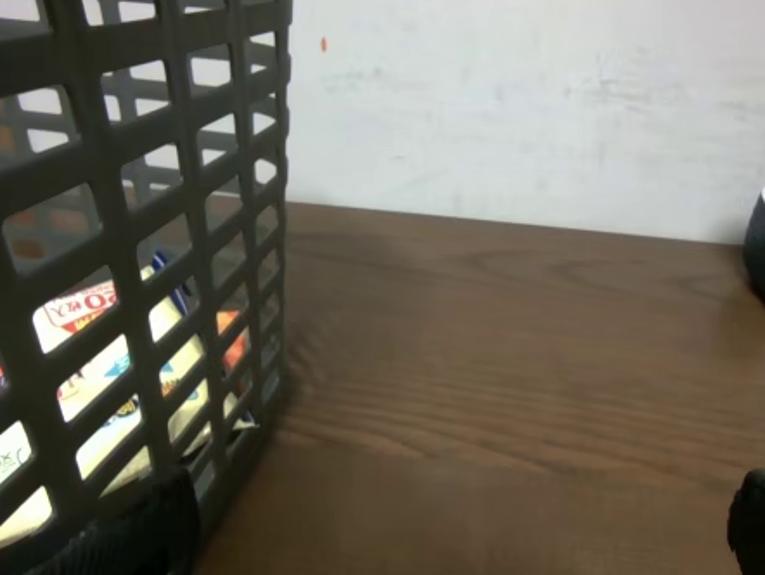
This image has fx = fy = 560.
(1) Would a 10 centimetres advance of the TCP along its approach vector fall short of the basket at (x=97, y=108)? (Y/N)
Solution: N
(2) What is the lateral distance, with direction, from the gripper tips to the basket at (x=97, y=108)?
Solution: 8.4 centimetres to the left
